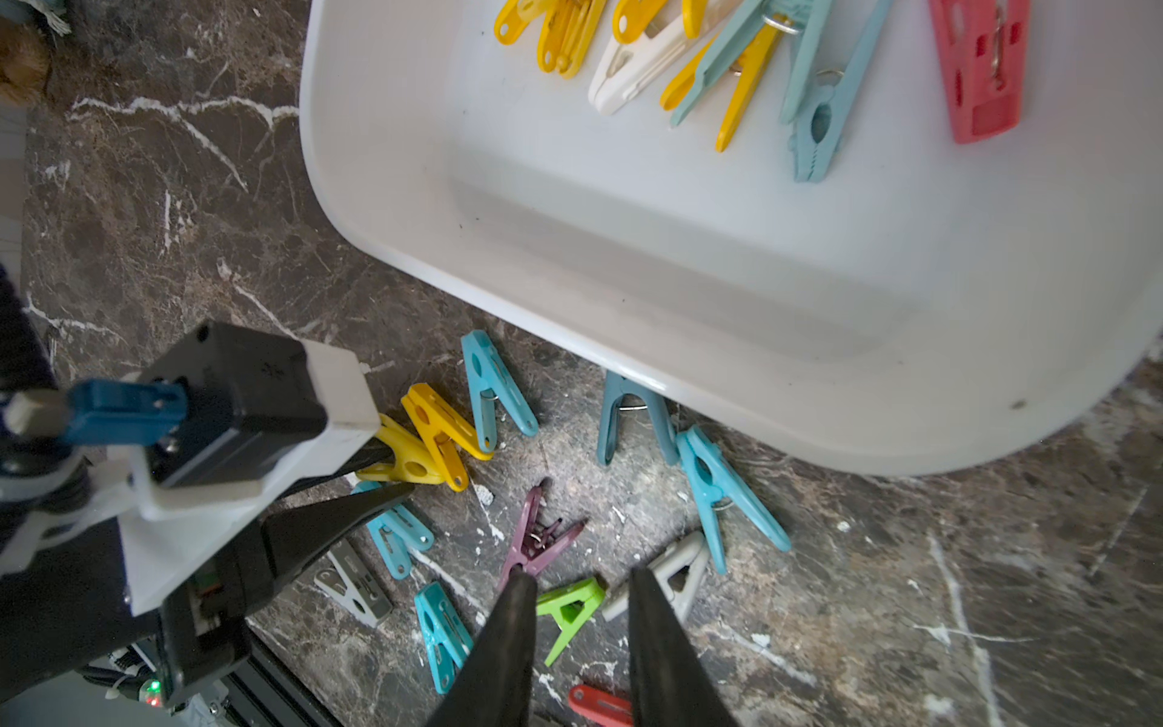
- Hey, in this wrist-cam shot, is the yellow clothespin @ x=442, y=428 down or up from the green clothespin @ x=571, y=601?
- up
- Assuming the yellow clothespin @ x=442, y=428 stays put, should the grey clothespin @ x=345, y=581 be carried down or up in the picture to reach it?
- up
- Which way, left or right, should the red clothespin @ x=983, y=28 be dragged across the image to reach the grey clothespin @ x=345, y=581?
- left
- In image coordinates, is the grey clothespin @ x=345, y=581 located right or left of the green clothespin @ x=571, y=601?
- left
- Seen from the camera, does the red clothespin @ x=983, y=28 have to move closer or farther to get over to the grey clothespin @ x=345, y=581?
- farther
